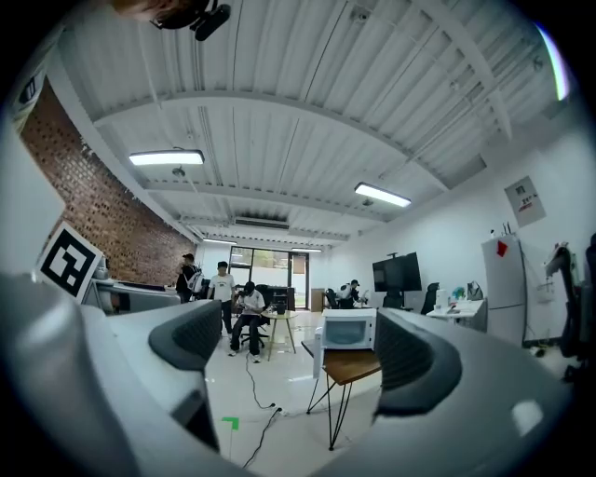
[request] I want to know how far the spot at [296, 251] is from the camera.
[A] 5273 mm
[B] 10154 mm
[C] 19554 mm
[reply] A
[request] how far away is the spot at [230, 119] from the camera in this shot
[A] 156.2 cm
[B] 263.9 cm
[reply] A
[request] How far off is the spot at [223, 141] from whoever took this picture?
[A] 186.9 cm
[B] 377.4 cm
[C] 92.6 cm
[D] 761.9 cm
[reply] A
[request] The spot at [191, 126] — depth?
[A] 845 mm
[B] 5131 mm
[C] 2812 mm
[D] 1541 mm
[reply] D
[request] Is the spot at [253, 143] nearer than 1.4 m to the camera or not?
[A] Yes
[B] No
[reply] B
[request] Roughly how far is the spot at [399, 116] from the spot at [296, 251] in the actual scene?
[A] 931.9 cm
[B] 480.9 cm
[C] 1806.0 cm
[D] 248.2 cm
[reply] B
